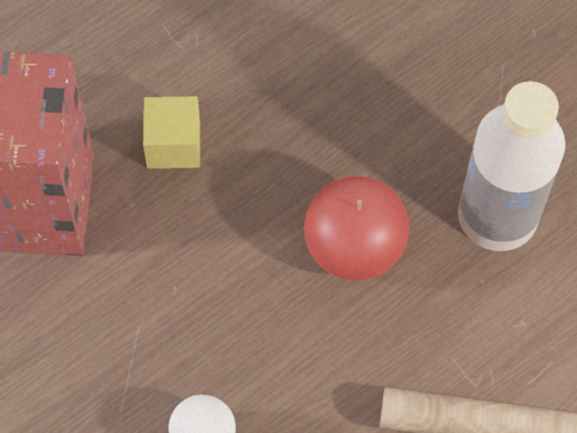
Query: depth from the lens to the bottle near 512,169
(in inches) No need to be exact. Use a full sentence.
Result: Relative to the camera, the bottle near 512,169 sits at a depth of 37 in.
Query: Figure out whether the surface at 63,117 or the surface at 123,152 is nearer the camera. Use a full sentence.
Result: Between the surface at 123,152 and the surface at 63,117, the one closer to the camera is the surface at 63,117.
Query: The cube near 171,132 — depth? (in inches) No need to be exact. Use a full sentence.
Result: Looking through the camera, the cube near 171,132 is about 41 in away.
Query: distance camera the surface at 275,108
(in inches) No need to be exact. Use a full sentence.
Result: The z-distance from the camera to the surface at 275,108 is 43 in.
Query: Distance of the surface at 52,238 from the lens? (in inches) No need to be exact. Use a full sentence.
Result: Along the camera's viewing axis, the surface at 52,238 is 40 in out.
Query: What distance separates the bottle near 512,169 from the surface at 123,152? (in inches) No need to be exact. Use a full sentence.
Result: The vector from the bottle near 512,169 to the surface at 123,152 has a length of 11 in.
